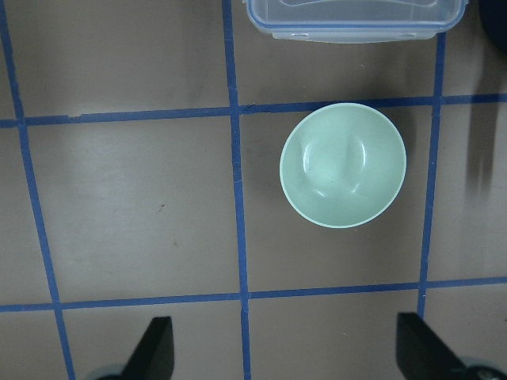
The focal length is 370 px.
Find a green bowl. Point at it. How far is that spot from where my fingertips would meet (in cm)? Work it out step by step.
Where the fingertips would meet: at (282, 322), depth ~ 16.0 cm
Green bowl: at (344, 158), depth ~ 44.1 cm
Ahead = object depth - fingertip depth = 44.1 - 16.0 = 28.1 cm
Right of the fingertips ~ 9.5 cm
Down from the fingertips ~ -9.5 cm
Distance = sqrt(ahead**2 + right**2 + down**2) = sqrt(28.1**2 + 9.5**2 + (-9.5)**2) = 31.1 cm
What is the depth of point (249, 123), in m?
0.432
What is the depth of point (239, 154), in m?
0.440
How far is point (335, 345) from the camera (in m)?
0.507
